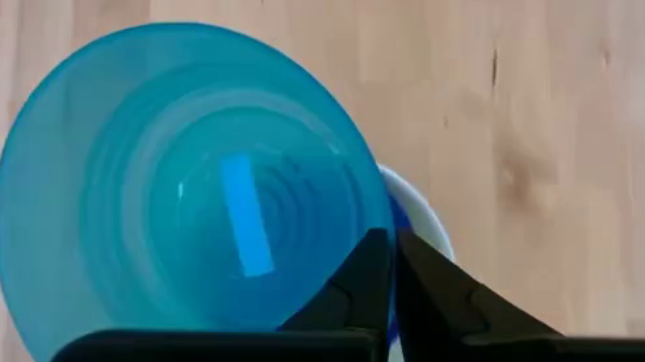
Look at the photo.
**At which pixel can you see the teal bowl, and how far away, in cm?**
[187, 189], 13.9 cm

